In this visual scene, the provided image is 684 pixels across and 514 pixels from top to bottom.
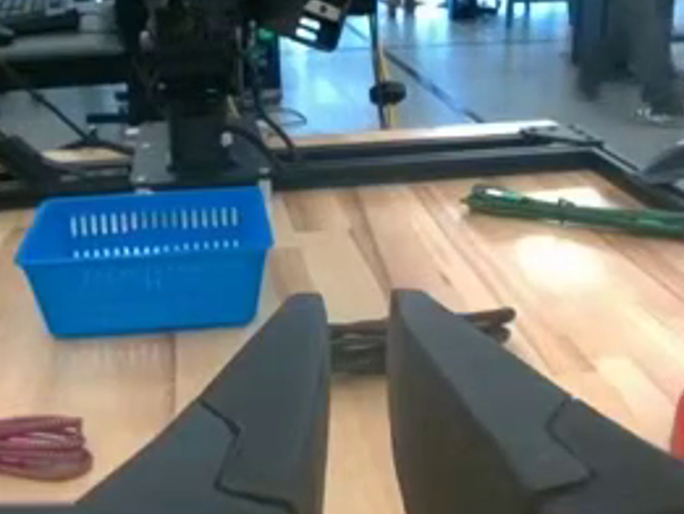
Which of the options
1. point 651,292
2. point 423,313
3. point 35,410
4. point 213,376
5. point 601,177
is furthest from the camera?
point 601,177

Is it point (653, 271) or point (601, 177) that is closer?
point (653, 271)

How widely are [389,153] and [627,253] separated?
28.0cm

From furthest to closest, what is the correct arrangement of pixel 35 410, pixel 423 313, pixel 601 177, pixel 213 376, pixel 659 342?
pixel 601 177, pixel 659 342, pixel 213 376, pixel 35 410, pixel 423 313

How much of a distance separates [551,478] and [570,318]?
0.496 m

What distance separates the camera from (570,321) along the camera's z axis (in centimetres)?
54.0

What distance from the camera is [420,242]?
2.152ft

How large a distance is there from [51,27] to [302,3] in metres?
0.829

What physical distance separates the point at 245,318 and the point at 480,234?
0.221 metres

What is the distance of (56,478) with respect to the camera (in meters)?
0.395

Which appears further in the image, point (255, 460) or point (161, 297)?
point (161, 297)

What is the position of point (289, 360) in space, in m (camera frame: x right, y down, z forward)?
(-0.005, 0.010, 0.083)

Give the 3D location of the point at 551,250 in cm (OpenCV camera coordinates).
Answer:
(15.3, -0.6, 63.9)

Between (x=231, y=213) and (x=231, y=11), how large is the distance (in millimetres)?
142

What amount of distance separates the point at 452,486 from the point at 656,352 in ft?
1.491

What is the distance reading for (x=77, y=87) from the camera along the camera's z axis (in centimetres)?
118.8

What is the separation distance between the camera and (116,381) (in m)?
0.473

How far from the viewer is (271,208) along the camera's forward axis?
727 millimetres

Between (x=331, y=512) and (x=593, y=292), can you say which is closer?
(x=331, y=512)

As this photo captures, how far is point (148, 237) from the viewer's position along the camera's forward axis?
0.594 metres

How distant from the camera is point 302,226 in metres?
0.686

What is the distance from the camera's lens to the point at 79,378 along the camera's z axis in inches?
18.74

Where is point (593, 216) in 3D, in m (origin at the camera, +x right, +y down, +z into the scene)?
(0.195, -0.033, 0.678)
